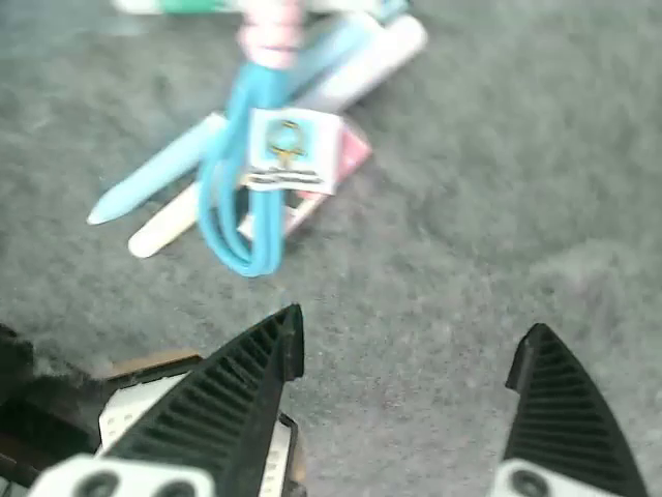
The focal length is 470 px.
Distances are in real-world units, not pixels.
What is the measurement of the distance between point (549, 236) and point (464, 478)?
0.530 ft

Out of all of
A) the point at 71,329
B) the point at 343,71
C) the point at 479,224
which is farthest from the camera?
the point at 71,329

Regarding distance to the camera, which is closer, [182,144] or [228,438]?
[228,438]

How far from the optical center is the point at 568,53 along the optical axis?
0.17 metres

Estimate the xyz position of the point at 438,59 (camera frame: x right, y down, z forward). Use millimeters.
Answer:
(40, -65, 167)

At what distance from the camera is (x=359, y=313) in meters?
0.22

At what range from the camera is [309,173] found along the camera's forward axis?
165mm

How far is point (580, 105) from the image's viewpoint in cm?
17.3

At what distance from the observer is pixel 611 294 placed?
8.35 inches

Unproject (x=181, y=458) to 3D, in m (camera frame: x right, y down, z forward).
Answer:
(-0.025, 0.037, 0.080)

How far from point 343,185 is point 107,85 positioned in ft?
0.32

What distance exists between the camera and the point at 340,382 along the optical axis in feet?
0.80

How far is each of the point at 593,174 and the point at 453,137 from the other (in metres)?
0.06

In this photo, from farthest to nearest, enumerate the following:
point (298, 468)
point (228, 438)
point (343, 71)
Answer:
point (298, 468) → point (343, 71) → point (228, 438)

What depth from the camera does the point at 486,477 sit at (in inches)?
10.83

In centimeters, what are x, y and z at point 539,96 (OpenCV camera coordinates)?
(7.8, -5.4, 17.2)

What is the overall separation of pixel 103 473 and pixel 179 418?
18 millimetres

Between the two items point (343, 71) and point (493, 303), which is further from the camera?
point (493, 303)

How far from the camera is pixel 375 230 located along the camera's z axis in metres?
0.20

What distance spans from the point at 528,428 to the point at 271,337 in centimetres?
6.3

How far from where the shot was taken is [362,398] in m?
0.25

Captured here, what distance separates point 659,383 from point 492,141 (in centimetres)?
16.2

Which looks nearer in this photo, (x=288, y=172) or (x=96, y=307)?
(x=288, y=172)
